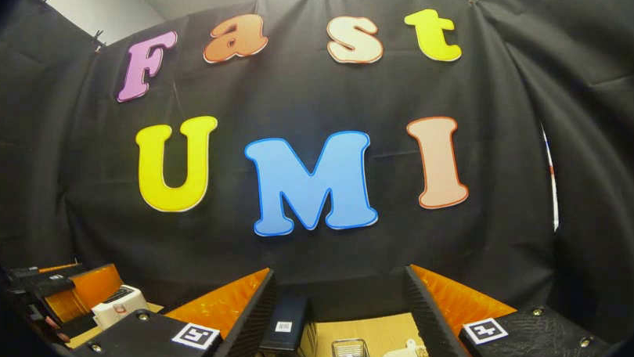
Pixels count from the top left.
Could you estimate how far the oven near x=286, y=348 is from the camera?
0.328 metres.
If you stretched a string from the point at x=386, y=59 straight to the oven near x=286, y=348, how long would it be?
0.880 metres.
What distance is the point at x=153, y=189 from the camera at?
0.663 metres.
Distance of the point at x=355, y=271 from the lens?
0.648 metres.
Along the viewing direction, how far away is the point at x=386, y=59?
0.687 metres.
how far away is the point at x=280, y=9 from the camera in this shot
0.705 metres.
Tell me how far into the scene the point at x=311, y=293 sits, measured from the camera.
0.646 metres.
